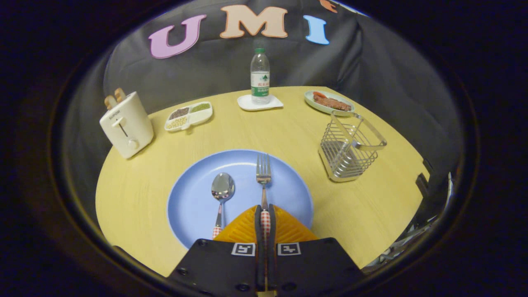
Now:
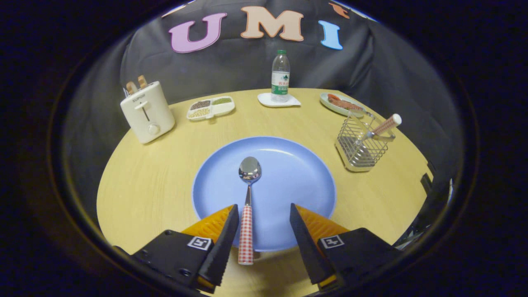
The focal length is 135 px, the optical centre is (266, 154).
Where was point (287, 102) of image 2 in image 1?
[269, 104]
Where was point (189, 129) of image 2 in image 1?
[168, 140]
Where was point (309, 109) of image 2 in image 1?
[292, 111]
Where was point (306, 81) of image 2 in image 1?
[291, 79]
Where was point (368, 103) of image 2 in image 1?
[358, 98]
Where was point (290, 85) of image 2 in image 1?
[272, 84]
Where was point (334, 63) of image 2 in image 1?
[321, 59]
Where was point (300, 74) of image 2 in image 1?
[284, 72]
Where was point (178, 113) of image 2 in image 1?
[158, 123]
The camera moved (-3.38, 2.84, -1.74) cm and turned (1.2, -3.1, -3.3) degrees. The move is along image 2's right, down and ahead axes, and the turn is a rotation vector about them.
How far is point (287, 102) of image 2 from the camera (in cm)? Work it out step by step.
Match in image 1: (269, 104)
Lens distortion: too large to triangulate
Depth ≈ 45.6 cm
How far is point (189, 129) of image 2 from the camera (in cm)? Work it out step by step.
Match in image 1: (168, 140)
Lens distortion: too large to triangulate
Depth ≈ 32.1 cm
